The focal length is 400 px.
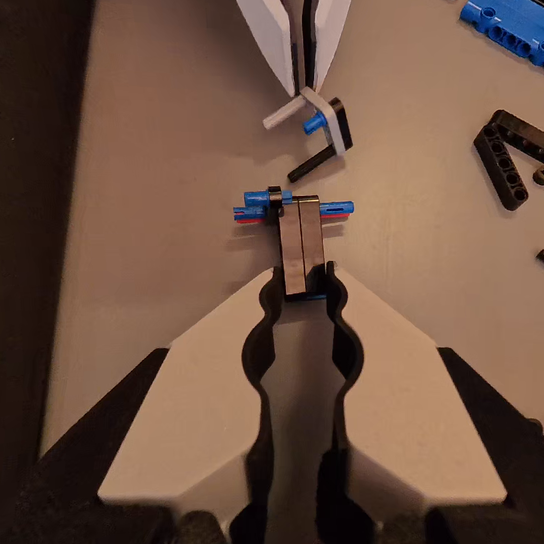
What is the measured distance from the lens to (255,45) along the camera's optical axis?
0.666ft

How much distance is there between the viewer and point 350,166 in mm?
180

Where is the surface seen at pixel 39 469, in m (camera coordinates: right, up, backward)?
(-0.038, -0.034, -0.067)

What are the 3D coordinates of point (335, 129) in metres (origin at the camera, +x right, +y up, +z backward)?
(0.027, 0.056, -0.163)

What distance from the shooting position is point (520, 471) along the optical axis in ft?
0.198

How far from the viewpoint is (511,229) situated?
0.166m

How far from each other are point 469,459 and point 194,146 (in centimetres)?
16.4

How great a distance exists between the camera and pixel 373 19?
20.7cm

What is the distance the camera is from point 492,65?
195 mm

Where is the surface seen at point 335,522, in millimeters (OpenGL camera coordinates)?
(23, -89, -131)

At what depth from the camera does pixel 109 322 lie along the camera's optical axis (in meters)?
0.160

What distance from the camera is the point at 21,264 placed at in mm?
153

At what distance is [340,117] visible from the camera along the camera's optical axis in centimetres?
16.1
